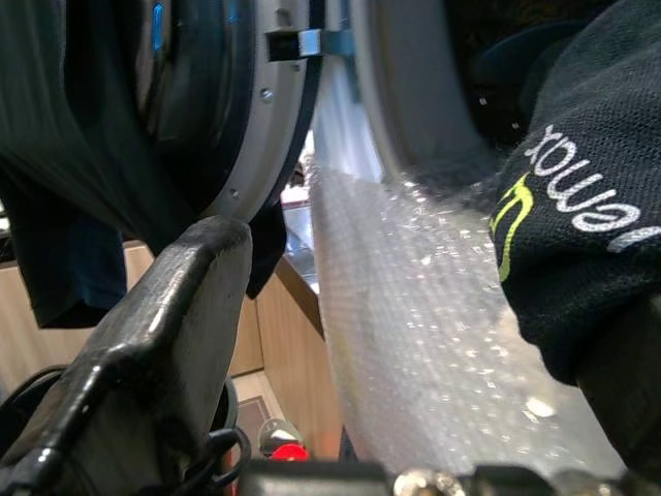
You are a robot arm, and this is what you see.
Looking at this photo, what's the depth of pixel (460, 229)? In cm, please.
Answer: Around 19.3 cm
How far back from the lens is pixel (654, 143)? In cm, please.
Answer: Around 7.1 cm
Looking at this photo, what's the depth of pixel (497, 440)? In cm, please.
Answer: Around 16.7 cm
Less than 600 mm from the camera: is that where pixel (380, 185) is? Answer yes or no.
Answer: Yes
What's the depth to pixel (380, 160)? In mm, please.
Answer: Around 270 mm
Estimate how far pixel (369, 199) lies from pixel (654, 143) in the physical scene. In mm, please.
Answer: Around 211 mm
